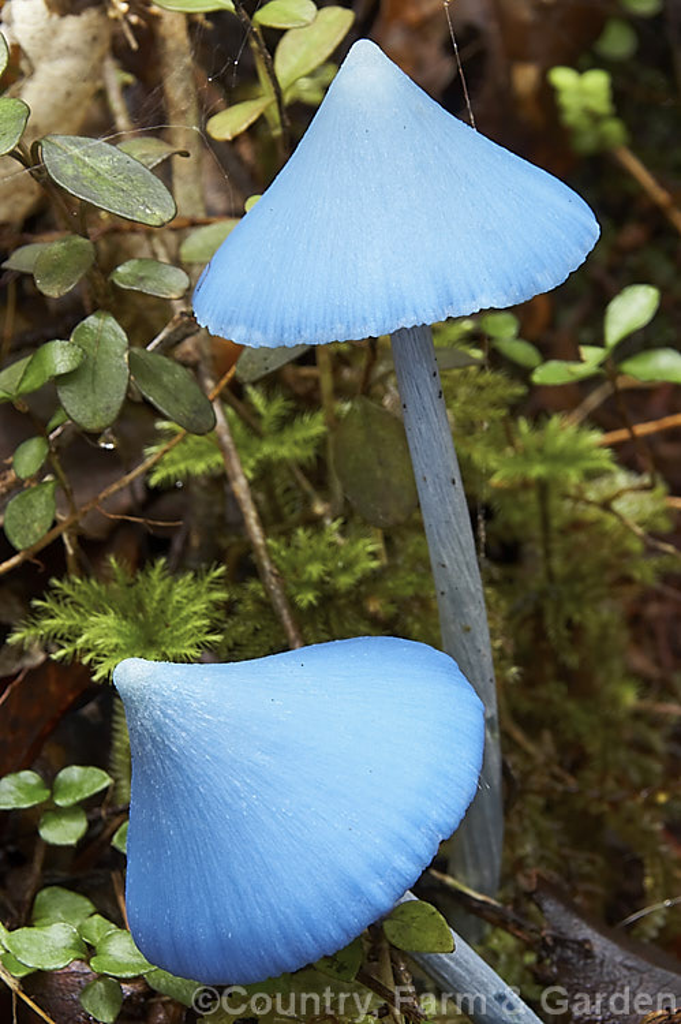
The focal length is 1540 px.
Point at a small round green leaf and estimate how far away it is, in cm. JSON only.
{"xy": [107, 179], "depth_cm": 11.7}
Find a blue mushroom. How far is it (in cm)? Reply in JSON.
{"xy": [406, 272], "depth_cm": 10.4}
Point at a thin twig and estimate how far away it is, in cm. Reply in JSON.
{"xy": [251, 520], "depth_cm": 14.0}
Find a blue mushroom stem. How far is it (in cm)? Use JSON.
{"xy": [453, 589], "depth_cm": 12.6}
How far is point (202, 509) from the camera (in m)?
0.154
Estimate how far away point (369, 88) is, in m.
0.110
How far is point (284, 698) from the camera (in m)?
0.105
